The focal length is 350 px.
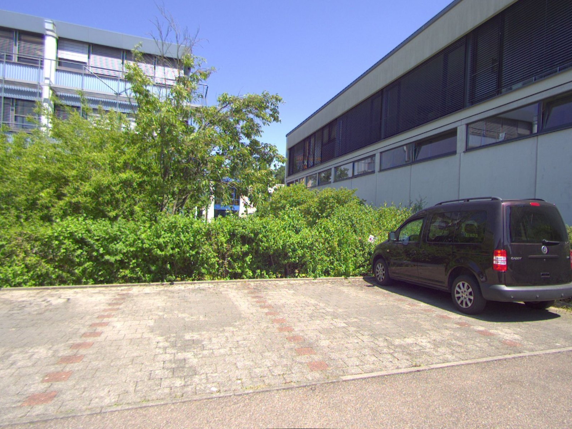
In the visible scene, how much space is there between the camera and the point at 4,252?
7.45 metres

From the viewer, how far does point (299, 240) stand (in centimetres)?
872

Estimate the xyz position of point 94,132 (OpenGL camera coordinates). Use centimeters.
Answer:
(-462, 191, -878)

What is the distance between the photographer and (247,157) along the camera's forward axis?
37.0ft

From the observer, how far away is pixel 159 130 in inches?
332

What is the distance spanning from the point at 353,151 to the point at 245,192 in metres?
11.1

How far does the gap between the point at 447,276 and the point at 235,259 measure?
4.71 m

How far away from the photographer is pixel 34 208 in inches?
320

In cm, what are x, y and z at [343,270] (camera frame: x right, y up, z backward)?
(148, -138, -903)

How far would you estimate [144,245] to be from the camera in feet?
25.3

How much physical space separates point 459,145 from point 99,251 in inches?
454

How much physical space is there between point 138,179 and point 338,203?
9315mm

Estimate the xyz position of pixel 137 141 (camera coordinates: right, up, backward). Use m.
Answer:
(-3.60, 1.72, -8.77)

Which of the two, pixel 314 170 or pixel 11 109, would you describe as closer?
pixel 11 109

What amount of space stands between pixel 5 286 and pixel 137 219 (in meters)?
2.56

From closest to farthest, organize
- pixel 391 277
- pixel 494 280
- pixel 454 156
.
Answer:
pixel 494 280 < pixel 391 277 < pixel 454 156

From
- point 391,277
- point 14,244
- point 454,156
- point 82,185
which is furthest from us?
point 454,156

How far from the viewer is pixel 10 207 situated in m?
8.74

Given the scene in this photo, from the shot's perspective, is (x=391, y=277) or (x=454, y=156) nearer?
(x=391, y=277)

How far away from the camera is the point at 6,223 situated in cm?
866

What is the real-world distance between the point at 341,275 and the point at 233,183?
14.3 ft

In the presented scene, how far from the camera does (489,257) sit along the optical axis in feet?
17.1

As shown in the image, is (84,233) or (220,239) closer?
(84,233)
